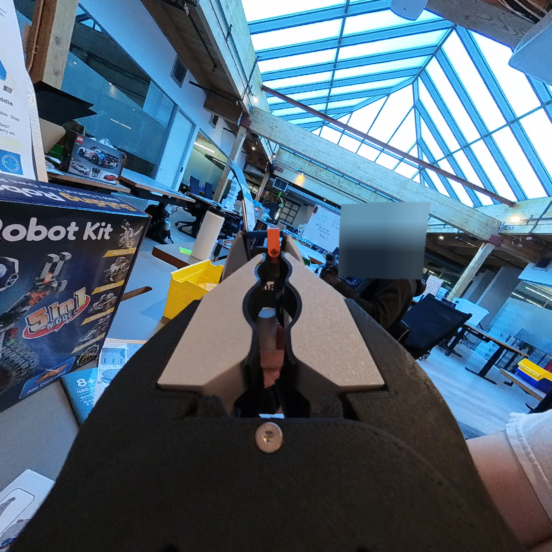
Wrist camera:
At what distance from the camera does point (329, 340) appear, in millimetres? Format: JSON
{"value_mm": 77}
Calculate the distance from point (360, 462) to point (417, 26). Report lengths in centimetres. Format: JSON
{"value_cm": 710.1}
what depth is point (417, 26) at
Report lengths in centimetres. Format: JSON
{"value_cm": 446.4}
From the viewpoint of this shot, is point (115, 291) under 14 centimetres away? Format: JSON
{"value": false}
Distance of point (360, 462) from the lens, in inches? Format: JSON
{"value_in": 1.8}
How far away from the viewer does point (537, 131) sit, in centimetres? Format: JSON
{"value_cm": 451.2}
